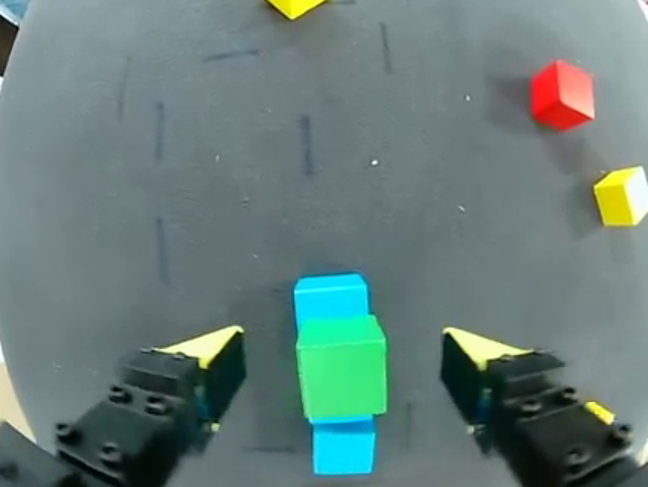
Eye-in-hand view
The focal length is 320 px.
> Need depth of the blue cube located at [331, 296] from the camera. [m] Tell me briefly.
About 0.130 m from the camera.
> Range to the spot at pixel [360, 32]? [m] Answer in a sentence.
Its depth is about 0.152 m.
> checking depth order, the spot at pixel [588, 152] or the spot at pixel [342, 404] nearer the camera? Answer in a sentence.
The spot at pixel [342, 404] is closer.
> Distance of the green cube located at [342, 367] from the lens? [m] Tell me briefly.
Somewhere near 0.102 m.
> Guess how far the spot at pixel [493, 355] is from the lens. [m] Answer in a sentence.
It's about 0.085 m away.
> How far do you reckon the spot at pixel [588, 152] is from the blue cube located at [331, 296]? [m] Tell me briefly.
Best guess: 0.194 m.
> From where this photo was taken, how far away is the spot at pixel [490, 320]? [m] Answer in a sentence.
It's roughly 0.161 m from the lens.
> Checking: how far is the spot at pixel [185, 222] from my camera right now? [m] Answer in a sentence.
The depth is 0.159 m.
